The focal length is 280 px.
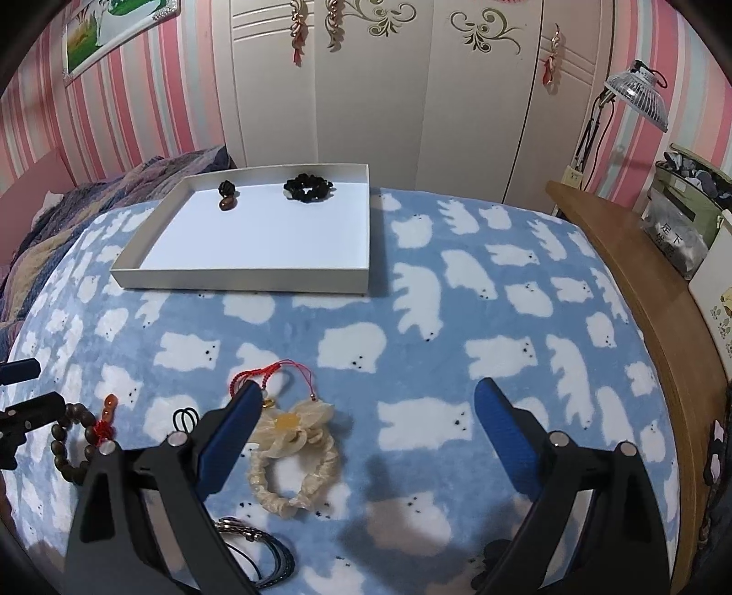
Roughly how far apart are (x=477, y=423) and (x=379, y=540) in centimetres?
11.8

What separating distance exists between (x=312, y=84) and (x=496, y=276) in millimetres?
944

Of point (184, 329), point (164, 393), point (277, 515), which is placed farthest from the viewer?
point (184, 329)

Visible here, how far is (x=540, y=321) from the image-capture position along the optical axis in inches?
10.16

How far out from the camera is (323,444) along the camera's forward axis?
0.580 ft

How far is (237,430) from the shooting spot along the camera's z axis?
0.082m

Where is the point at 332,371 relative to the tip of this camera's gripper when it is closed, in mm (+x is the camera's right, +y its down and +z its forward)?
(-29, 22, 97)

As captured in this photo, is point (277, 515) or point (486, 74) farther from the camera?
point (486, 74)

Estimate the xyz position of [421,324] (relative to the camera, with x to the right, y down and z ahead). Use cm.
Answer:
(5.1, 2.2, 25.7)

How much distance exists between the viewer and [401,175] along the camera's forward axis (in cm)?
106.2

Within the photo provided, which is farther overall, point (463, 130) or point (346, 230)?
point (463, 130)

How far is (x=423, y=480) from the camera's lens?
169 mm

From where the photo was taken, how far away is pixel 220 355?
0.227 m

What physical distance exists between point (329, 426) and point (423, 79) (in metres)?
1.058

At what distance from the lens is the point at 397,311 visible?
10.47 inches

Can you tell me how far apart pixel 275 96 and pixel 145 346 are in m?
0.990

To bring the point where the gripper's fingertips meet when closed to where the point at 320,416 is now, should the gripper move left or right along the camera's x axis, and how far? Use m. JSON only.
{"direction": "left", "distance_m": 0.033}

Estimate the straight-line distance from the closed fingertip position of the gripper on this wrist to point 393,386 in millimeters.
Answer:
97

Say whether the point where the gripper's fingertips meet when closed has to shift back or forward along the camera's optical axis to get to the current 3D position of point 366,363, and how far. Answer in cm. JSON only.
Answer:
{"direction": "forward", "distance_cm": 10.2}

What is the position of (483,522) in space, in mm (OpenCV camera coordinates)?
(85, 162, 144)

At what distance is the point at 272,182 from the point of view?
0.414 meters

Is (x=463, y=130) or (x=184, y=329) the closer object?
(x=184, y=329)

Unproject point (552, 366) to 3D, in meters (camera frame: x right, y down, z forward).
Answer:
(0.180, 0.064, 0.225)

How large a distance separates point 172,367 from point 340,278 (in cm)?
18.5

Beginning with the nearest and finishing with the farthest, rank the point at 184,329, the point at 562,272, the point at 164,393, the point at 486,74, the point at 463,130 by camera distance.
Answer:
the point at 164,393, the point at 184,329, the point at 562,272, the point at 486,74, the point at 463,130

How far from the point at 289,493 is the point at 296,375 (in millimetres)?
97

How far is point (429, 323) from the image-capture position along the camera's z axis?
0.258 meters
